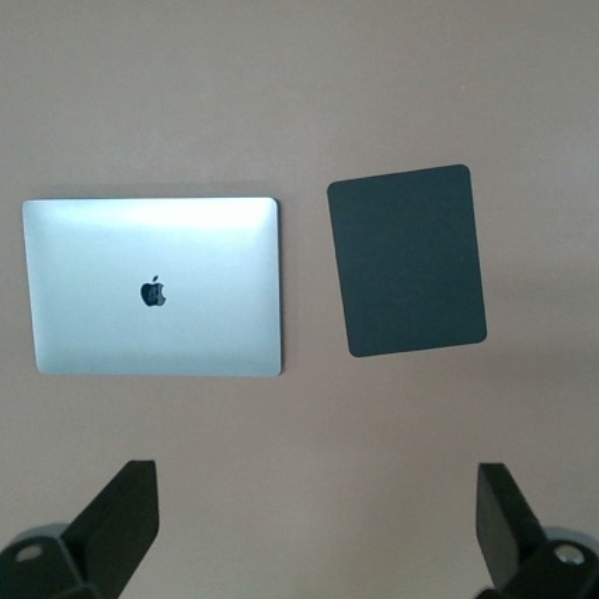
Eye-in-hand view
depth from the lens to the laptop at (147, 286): 25.4 inches.
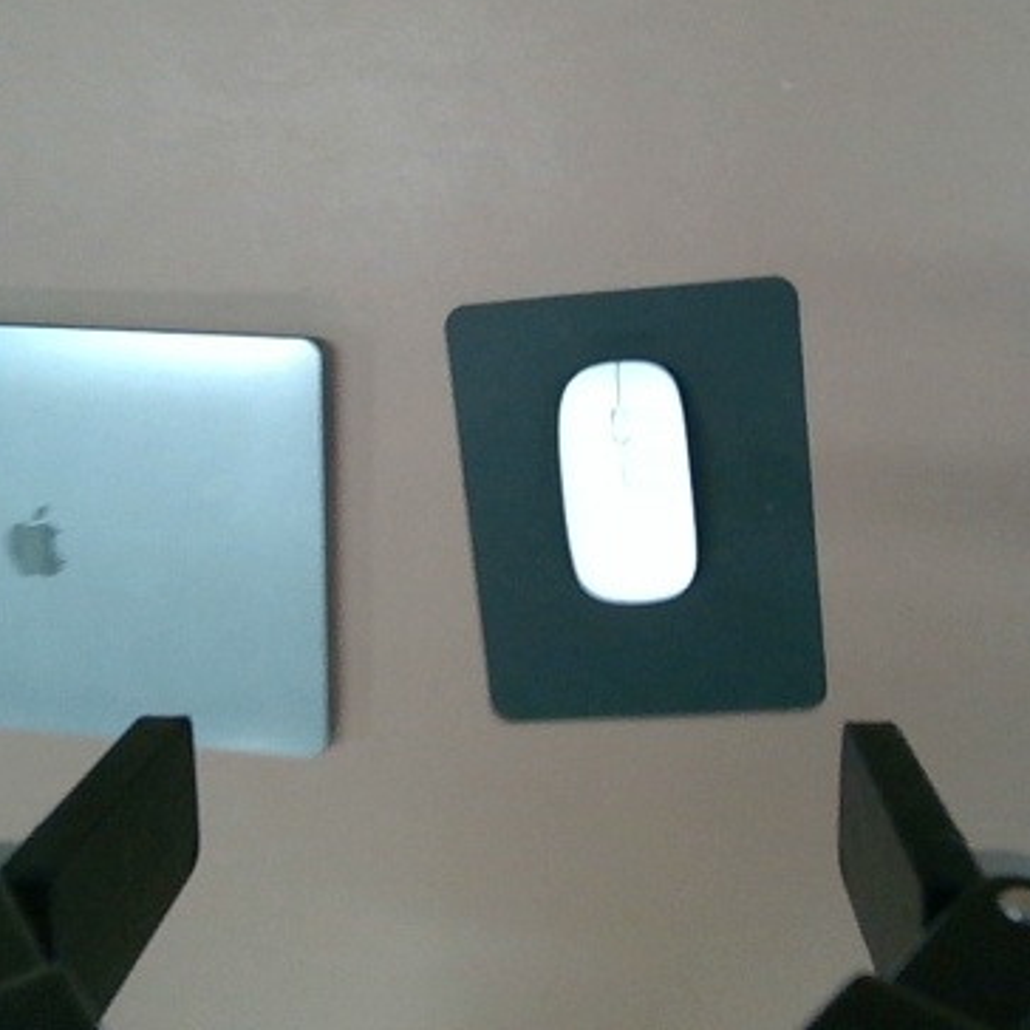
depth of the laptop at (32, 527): 21.6 inches.
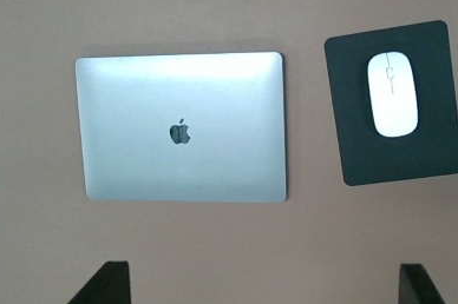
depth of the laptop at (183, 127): 25.8 inches.
